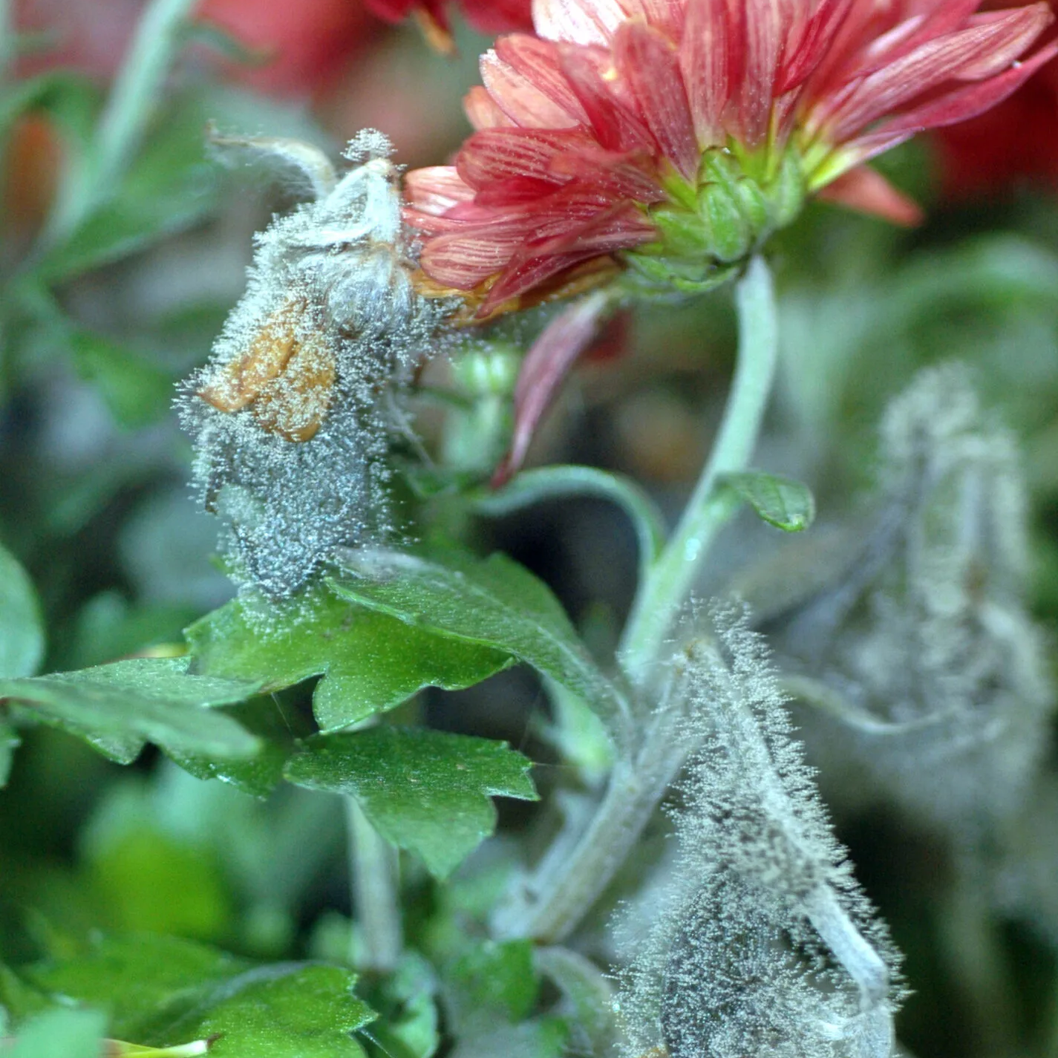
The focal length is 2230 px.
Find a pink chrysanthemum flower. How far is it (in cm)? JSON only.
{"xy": [707, 106], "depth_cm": 14.2}
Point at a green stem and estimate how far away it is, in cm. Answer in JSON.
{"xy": [707, 488], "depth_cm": 16.1}
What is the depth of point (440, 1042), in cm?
16.2
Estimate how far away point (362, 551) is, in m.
0.15
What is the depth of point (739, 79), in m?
0.14
